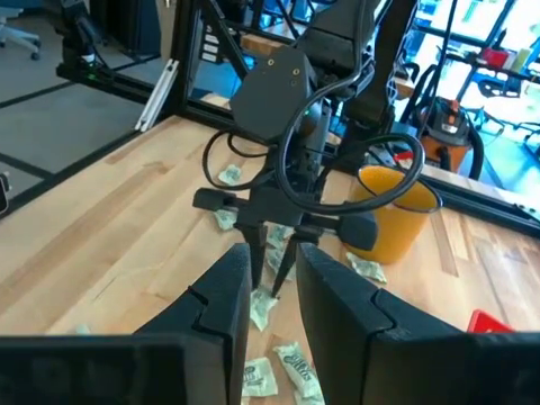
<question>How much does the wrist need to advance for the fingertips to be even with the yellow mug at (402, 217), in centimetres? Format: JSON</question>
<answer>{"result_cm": 31.9}</answer>
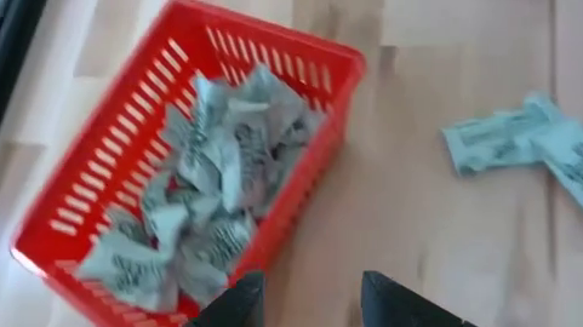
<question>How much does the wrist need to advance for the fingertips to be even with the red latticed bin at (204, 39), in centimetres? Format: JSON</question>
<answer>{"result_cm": 13.4}</answer>
